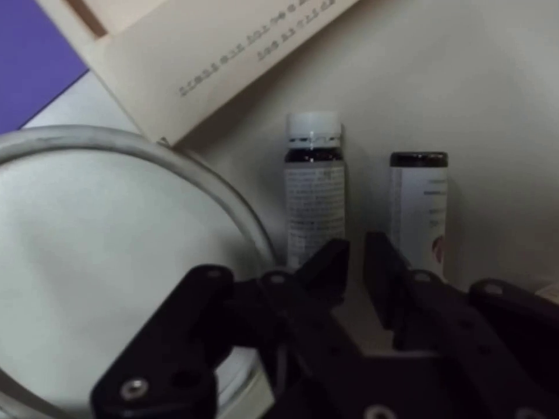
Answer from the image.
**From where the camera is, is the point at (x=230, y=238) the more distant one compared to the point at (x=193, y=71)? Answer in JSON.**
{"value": true}

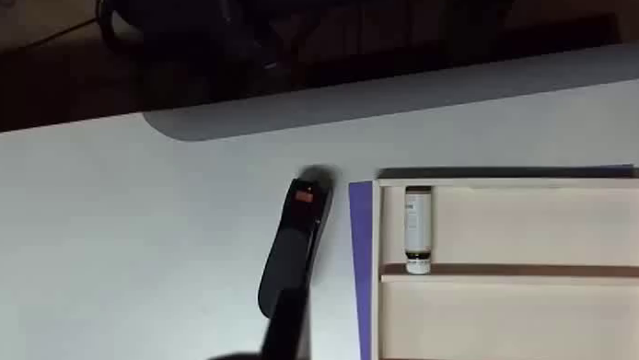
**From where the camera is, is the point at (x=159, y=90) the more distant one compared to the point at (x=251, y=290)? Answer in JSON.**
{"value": true}

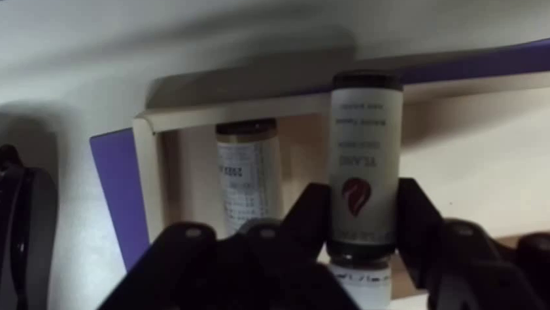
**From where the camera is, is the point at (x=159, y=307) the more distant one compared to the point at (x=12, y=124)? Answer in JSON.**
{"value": false}

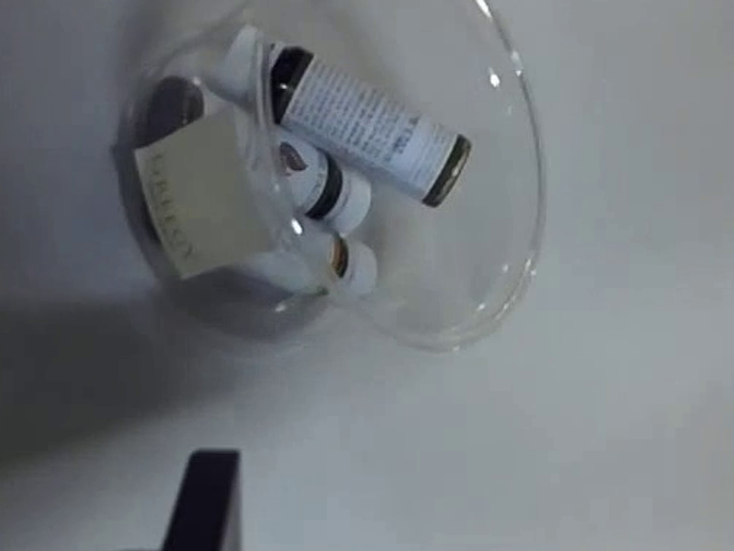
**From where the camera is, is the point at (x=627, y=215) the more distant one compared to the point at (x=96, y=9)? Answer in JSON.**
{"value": true}

